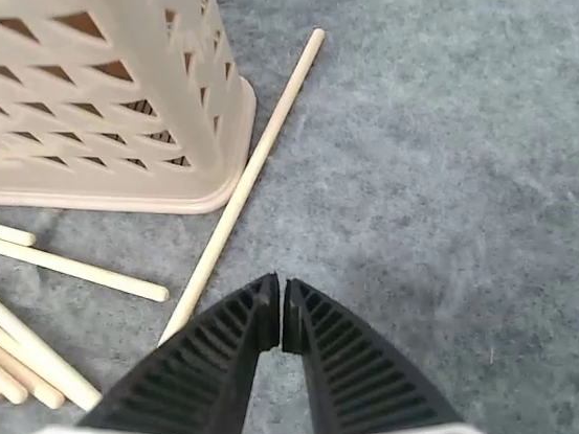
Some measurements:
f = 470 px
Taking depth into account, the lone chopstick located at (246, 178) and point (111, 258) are 65 millimeters apart.
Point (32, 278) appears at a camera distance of 202 millimeters.
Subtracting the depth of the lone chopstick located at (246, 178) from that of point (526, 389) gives -47 millimeters.
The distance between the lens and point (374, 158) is 192 millimeters.
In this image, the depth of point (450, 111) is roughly 194 millimeters.
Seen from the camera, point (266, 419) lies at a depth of 162 millimeters.
